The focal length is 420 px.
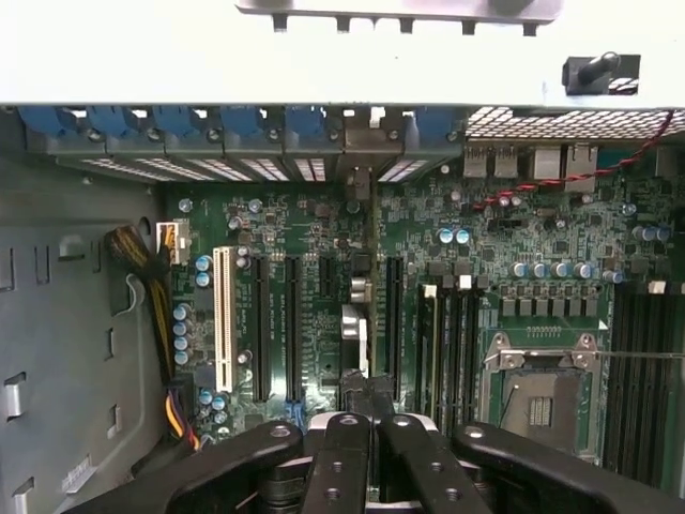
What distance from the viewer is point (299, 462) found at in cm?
9.5

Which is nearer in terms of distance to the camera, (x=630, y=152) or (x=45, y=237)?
(x=45, y=237)

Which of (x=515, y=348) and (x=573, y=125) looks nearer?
(x=573, y=125)

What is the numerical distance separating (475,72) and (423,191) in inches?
6.02

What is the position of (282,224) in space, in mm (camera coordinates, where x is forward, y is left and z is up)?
(255, 36, 23)

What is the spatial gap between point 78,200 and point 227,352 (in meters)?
0.115

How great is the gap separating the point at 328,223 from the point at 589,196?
0.155m

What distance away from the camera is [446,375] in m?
0.263

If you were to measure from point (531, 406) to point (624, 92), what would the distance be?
0.216 m

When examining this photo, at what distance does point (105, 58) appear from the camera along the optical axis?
100 millimetres

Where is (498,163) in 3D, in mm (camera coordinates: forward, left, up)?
(239, -89, 56)

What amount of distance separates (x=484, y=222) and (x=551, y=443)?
0.150 metres

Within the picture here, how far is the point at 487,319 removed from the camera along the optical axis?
262mm

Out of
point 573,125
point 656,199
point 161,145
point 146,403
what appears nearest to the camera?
point 161,145

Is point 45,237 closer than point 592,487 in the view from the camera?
No

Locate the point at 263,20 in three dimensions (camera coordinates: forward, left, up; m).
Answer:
(0.263, 0.049, 0.152)

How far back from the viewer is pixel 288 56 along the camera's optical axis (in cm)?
10.1

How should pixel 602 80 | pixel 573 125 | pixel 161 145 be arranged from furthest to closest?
1. pixel 573 125
2. pixel 161 145
3. pixel 602 80

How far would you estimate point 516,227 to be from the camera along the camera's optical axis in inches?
9.80

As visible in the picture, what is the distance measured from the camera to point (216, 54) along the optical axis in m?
0.101

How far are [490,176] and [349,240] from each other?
0.093m

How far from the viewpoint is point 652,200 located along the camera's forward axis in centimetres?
25.9

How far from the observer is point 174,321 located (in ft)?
0.838
